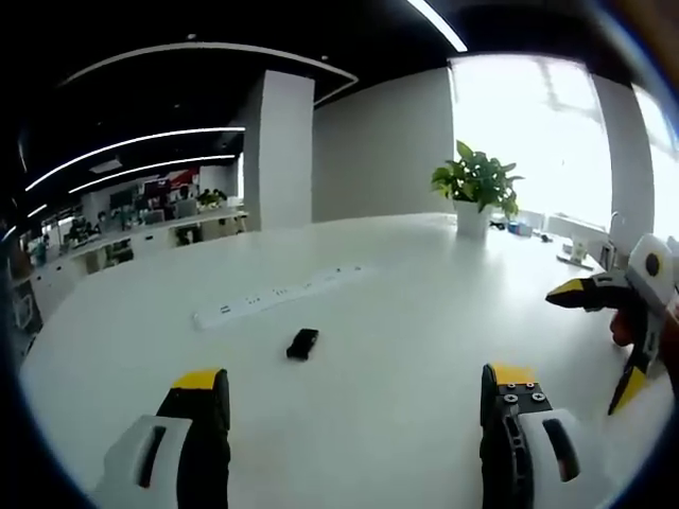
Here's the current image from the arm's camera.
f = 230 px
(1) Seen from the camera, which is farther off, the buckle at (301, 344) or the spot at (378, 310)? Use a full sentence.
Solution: Of the buckle at (301, 344) and the spot at (378, 310), the one with the larger depth is the spot at (378, 310).
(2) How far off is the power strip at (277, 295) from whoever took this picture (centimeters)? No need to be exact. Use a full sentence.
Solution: From the lens, the power strip at (277, 295) is about 31 cm away.
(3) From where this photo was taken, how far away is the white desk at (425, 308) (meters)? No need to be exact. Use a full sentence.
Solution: From the lens, the white desk at (425, 308) is about 0.27 m away.
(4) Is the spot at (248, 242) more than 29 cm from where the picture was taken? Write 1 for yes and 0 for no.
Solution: 1
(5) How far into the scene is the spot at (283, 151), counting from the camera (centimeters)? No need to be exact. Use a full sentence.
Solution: Relative to the camera, the spot at (283, 151) sits at a depth of 222 cm.
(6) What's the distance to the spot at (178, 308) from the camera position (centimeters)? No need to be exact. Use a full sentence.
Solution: The camera sees the spot at (178, 308) at a depth of 25 cm.
